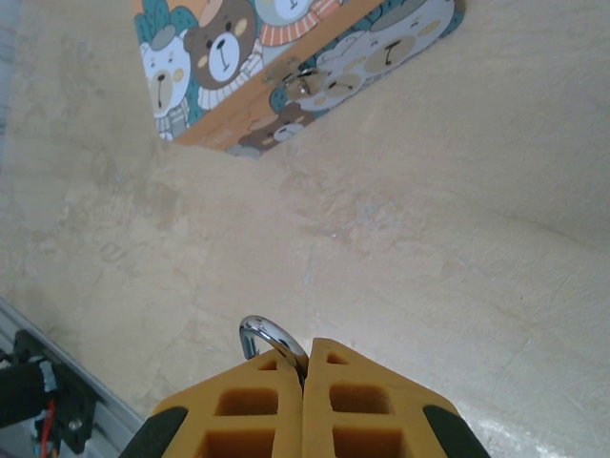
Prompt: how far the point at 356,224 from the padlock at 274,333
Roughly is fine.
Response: 15 centimetres

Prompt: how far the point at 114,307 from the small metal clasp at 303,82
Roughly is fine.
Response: 31 centimetres

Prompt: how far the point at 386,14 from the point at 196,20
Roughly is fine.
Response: 11 centimetres

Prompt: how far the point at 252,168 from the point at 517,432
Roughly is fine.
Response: 22 centimetres

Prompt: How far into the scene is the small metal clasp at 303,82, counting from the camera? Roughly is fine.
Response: 20 centimetres

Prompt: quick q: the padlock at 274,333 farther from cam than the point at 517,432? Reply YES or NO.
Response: NO

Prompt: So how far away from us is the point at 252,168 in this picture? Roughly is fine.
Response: 28 centimetres

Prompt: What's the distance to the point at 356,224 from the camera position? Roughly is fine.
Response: 23 centimetres

